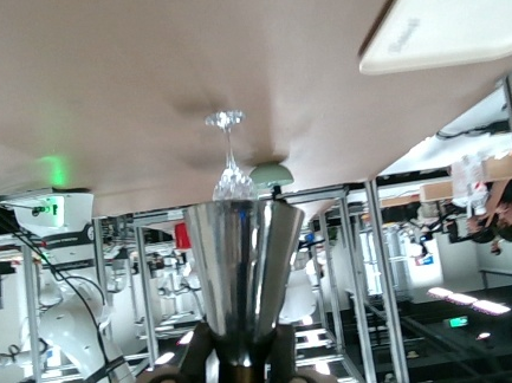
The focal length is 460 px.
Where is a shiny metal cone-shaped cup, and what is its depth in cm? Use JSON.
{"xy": [242, 239], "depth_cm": 13.9}
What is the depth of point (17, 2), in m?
0.366
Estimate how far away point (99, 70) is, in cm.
51.5
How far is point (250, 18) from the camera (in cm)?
44.7
